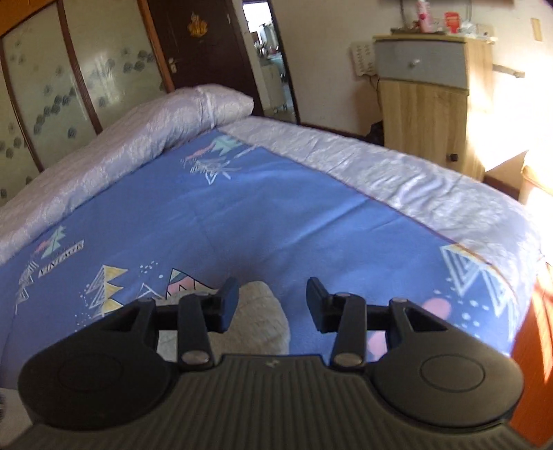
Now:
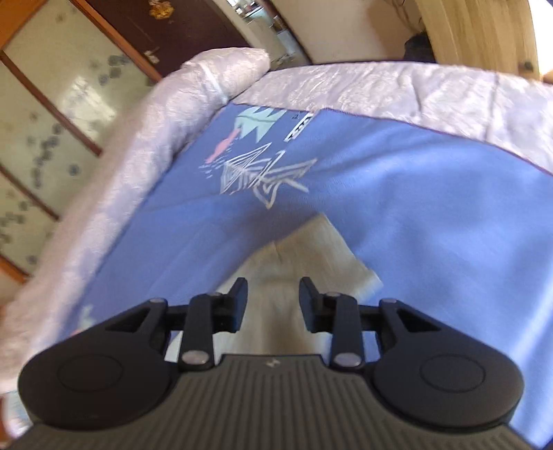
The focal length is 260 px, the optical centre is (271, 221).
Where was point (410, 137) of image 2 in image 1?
[288, 166]
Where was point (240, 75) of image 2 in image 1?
[229, 112]
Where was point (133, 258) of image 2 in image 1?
[115, 200]
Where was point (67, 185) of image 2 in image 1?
[61, 143]
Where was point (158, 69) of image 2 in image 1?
[173, 78]
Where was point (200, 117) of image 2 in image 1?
[192, 130]
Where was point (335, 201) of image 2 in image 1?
[239, 183]
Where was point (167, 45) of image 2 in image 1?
[189, 60]
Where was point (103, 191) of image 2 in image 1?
[105, 154]
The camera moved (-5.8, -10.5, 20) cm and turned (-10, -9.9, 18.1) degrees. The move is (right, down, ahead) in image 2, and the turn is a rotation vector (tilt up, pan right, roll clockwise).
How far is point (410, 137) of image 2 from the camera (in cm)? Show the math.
Match in image 1: (288, 166)
Lens distortion: too large to triangulate
Estimated depth ≈ 17.5 cm
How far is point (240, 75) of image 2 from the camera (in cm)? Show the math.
Match in image 1: (229, 112)
Lens distortion: too large to triangulate
Estimated depth ≈ 55.8 cm
